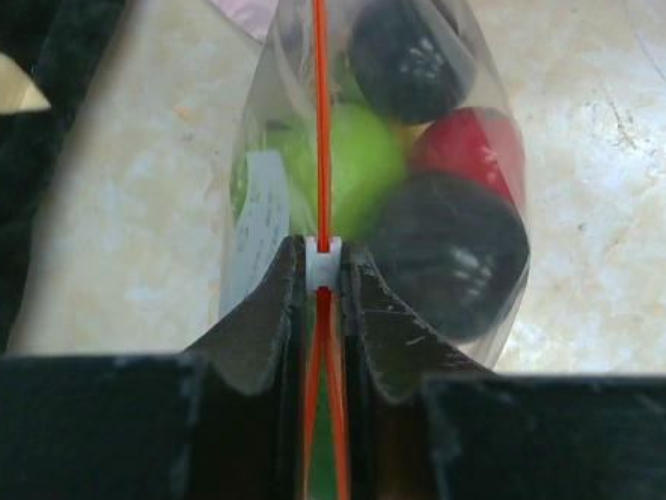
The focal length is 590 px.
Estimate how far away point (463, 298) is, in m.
0.211
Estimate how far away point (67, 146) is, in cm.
42.0
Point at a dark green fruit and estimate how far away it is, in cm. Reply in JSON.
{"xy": [448, 240], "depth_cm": 21.6}
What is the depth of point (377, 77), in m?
0.240
